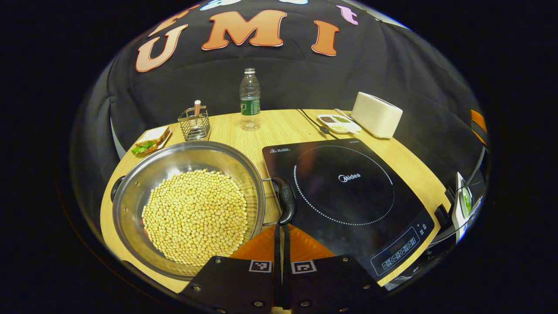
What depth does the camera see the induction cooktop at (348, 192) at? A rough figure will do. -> 0.20 m
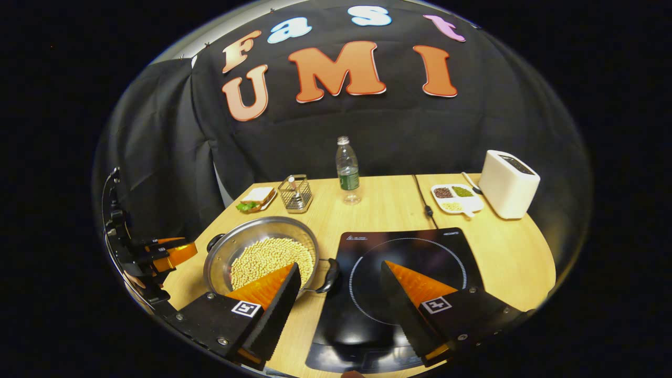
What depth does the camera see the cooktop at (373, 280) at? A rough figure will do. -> 0.26 m
